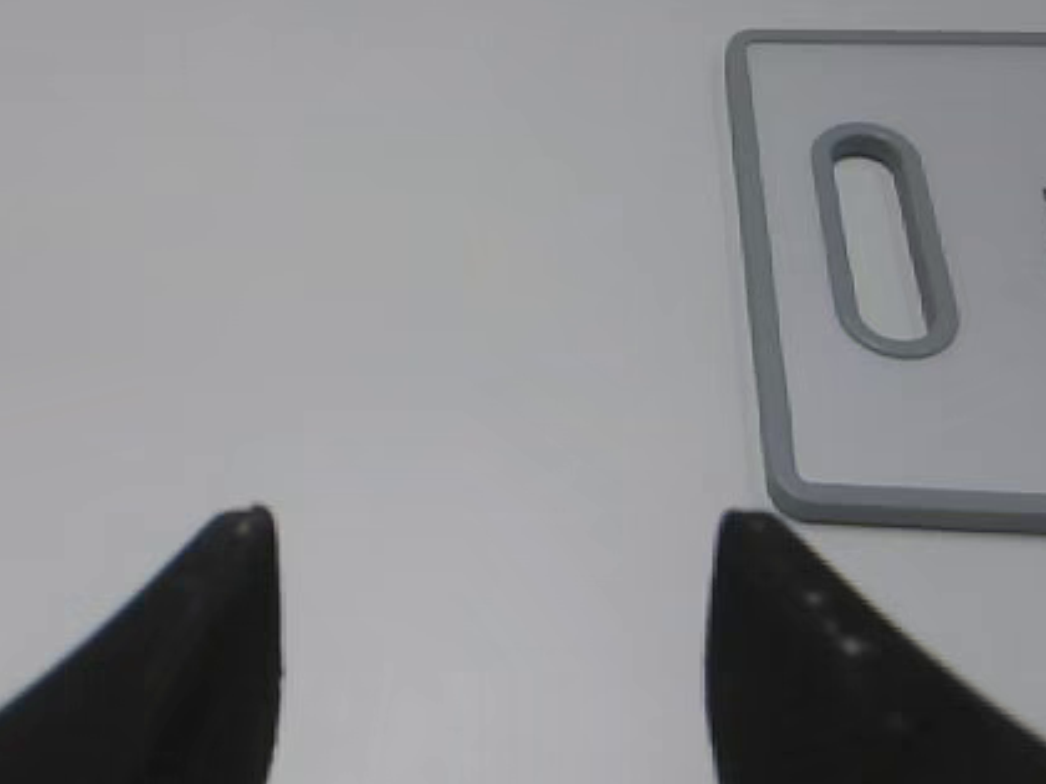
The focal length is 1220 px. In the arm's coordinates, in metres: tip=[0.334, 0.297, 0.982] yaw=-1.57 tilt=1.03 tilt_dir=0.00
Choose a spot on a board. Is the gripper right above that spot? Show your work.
Board: pixel (758, 289)
Where the gripper would land: below the picture
Offset right in the picture: about 0.097 m
Offset up in the picture: about 0.215 m
Picture right, in the arm's axes = (cos(yaw), sin(yaw)) = (cos(-1.57), sin(-1.57)) = (0.001, -1.000)
Picture up, in the arm's axes = (-sin(yaw), cos(yaw)) = (1.000, 0.001)
Move = offset right * picture right + offset up * picture up = 0.097 * (0.001, -1.000) + 0.215 * (1.000, 0.001) = (0.215, -0.097) m
New position = tip + move = (0.334, 0.297) + (0.215, -0.097) = (0.549, 0.200) m
Distance to move = sqrt(0.215^2 + (-0.097)^2) = 0.236 m
Lined up (within 0.02 m)? 0.236 >= 0.02, so no
